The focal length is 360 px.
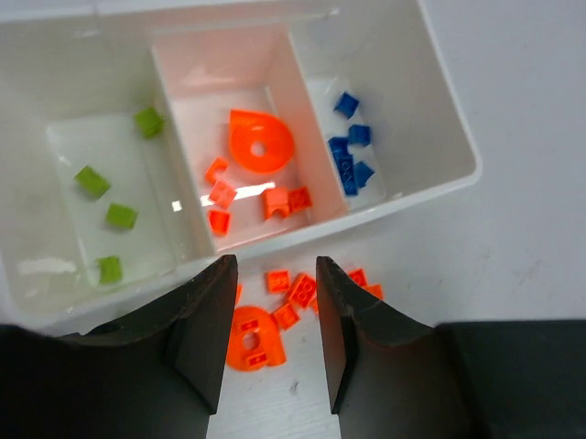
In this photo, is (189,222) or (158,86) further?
(189,222)

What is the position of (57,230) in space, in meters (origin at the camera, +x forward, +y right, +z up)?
(0.212, -0.142, -0.003)

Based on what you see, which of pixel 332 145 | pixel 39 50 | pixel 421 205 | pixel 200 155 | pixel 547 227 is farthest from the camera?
pixel 547 227

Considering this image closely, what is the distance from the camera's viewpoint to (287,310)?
10.59 inches

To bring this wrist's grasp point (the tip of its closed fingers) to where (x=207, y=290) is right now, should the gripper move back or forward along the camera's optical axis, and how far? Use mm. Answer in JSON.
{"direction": "back", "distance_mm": 46}

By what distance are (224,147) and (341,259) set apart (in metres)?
0.13

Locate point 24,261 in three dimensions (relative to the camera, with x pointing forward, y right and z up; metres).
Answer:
(0.164, -0.125, -0.017)

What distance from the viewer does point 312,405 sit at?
270mm

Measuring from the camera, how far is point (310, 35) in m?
0.25

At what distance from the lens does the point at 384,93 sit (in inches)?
11.21

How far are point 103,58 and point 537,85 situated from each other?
1.421 ft

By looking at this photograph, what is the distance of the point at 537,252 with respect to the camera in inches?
14.20

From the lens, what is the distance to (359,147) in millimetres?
311

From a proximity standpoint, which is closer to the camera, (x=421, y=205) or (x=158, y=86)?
(x=158, y=86)

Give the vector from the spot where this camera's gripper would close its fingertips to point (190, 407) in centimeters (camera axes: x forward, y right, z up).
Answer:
(-6.7, -1.8, -2.6)

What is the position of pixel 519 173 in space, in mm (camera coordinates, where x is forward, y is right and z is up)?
(369, 234, 54)

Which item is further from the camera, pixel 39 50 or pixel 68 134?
pixel 68 134

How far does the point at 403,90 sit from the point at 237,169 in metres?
0.14

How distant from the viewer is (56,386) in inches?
1.60

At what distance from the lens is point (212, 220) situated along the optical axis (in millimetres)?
255

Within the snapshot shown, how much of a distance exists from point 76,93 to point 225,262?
0.17 meters

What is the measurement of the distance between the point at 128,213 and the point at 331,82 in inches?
7.83

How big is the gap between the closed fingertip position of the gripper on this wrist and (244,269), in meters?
0.13

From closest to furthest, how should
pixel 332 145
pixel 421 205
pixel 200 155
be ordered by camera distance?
pixel 200 155 → pixel 332 145 → pixel 421 205

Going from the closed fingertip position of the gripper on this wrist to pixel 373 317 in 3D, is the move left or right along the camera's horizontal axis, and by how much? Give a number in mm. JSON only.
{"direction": "right", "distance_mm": 24}

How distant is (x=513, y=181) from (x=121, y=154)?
365 mm

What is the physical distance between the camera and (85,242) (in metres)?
0.24
